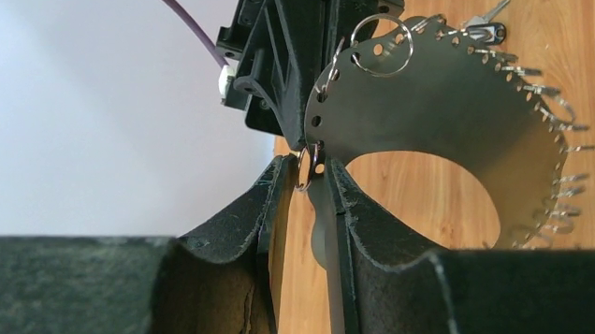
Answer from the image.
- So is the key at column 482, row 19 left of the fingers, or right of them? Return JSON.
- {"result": "right"}
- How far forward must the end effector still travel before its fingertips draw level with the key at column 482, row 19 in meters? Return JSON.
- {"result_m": 0.26}
